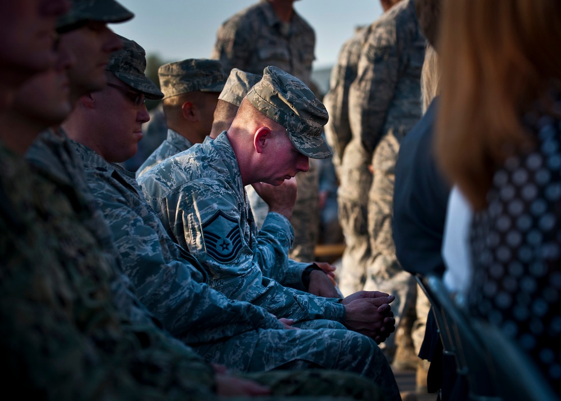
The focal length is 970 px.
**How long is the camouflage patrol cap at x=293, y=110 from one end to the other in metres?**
It's about 0.29 m long.

